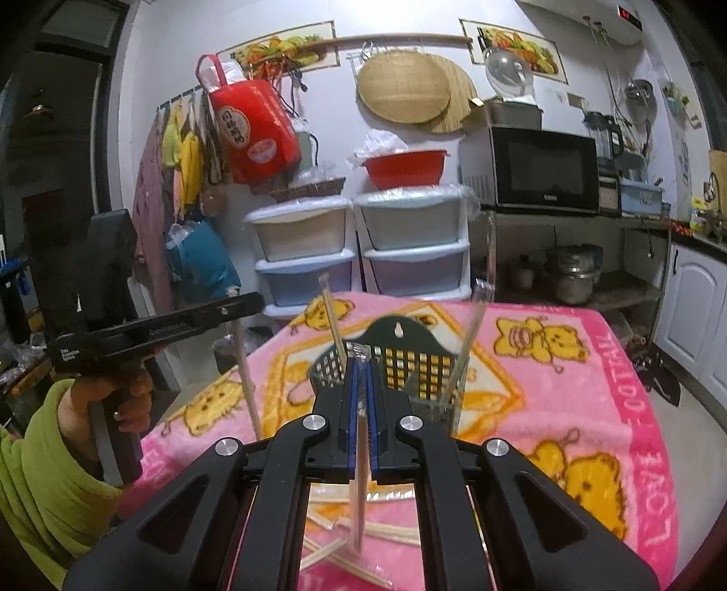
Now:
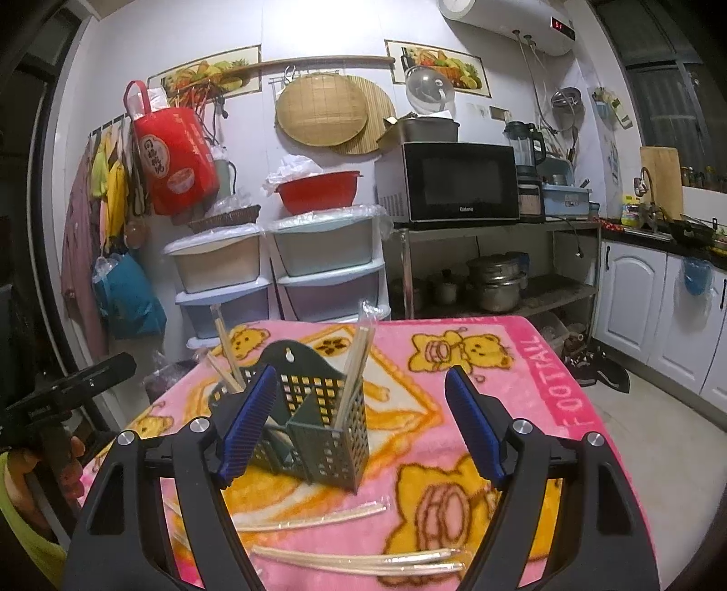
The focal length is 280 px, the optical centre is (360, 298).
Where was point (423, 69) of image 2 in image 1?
[501, 50]
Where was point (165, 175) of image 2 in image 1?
[245, 145]
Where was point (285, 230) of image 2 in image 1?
[375, 204]
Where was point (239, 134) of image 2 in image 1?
[320, 108]
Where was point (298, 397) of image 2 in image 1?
[399, 371]
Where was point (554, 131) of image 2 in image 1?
[628, 123]
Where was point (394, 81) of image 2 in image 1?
[473, 61]
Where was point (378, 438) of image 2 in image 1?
[467, 417]
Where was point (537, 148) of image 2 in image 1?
[615, 141]
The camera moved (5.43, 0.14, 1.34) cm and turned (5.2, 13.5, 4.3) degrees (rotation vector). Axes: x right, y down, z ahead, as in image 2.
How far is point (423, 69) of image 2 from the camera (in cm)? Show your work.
Match in image 1: (501, 50)
Lens distortion: too large to triangulate
Estimated depth ≈ 98.5 cm
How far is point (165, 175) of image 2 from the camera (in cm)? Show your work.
Match in image 1: (245, 145)
Lens distortion: too large to triangulate
Estimated depth ≈ 71.7 cm
